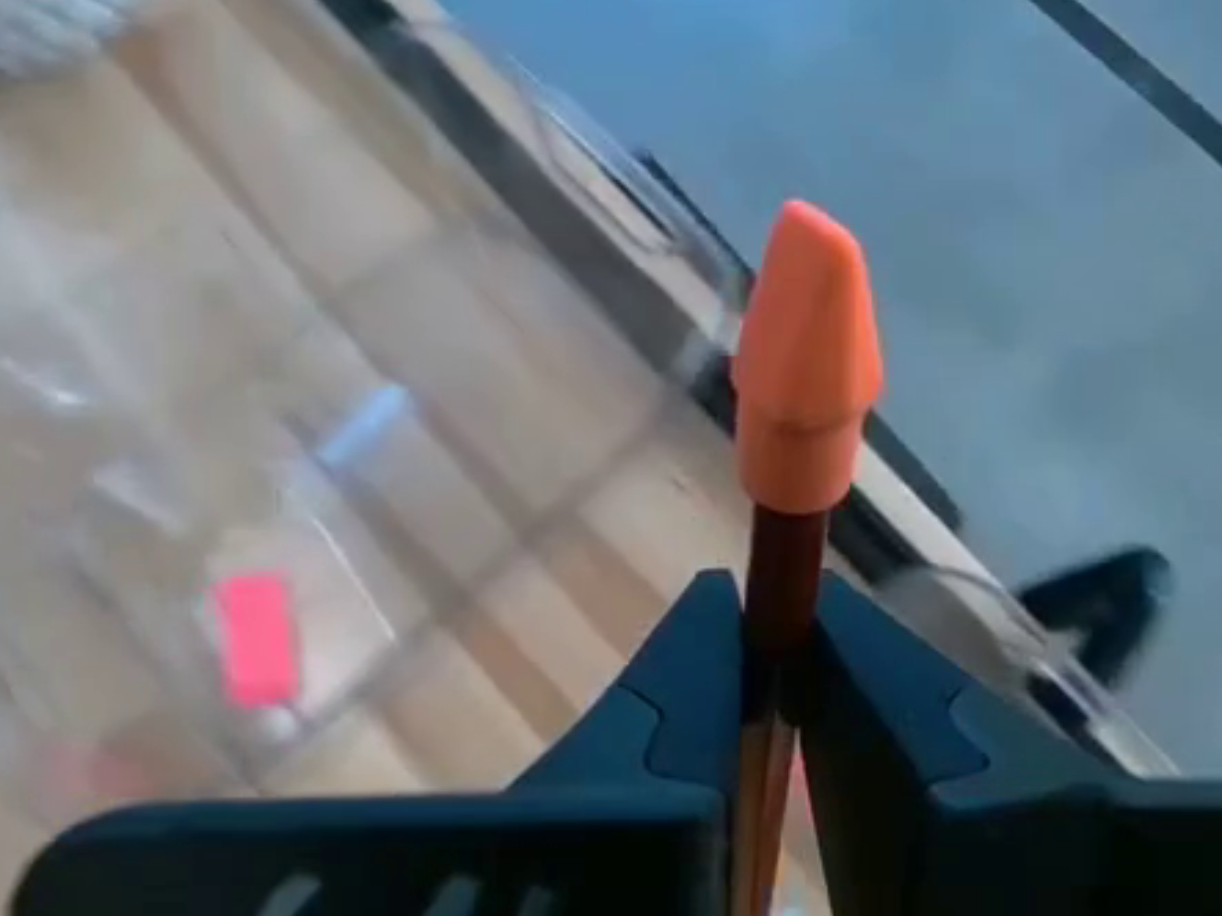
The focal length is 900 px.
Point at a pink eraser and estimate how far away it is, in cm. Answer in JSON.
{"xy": [260, 660], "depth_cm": 34.8}
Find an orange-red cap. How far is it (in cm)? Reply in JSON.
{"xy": [812, 349], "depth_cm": 7.9}
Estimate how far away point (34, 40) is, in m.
0.422
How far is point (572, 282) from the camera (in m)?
0.419
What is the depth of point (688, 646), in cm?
8.2
